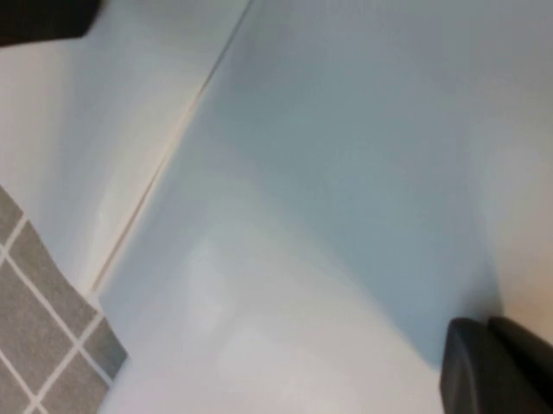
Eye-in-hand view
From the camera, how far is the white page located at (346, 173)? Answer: About 12.7 centimeters
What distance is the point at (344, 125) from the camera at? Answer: About 12.6 centimeters
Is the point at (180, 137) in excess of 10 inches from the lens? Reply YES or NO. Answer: NO
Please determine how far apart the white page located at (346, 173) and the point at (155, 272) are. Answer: About 6.7 centimeters
